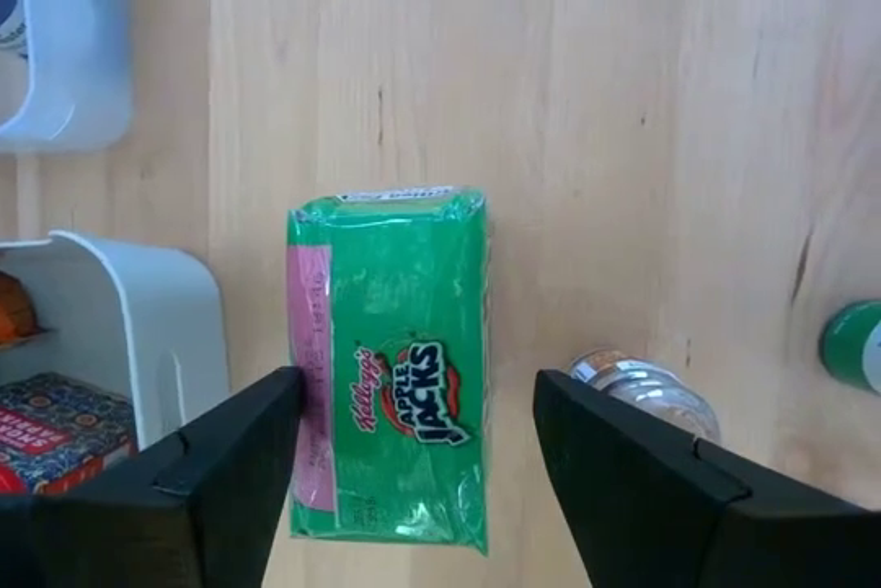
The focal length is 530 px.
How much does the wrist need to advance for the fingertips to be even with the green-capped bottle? 0.072 m from the fingertips.
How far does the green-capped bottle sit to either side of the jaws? 0.163 m right.
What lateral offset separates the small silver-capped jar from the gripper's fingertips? Close to 0.078 m right.
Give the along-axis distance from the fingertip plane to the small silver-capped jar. 0.052 m from the fingertips.
